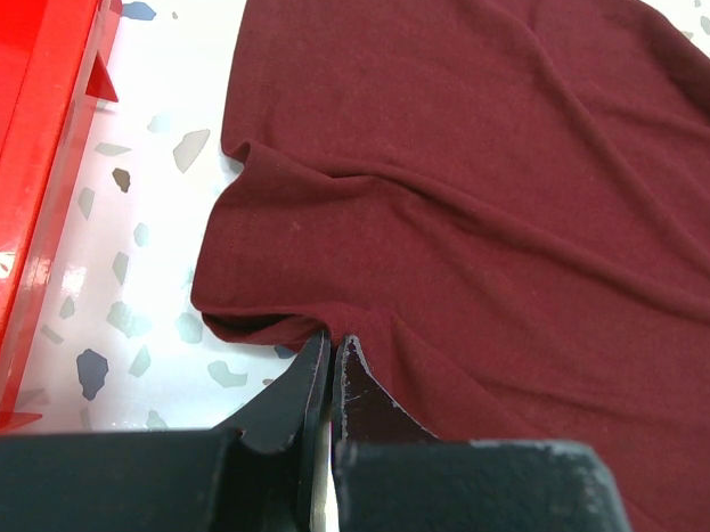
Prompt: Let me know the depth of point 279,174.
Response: Somewhere near 22 cm.

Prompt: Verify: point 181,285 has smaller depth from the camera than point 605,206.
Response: Yes.

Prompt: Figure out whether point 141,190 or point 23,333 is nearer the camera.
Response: I'd say point 23,333.

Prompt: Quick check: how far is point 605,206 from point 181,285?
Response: ~27 cm

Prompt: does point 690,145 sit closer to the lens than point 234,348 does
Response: No.

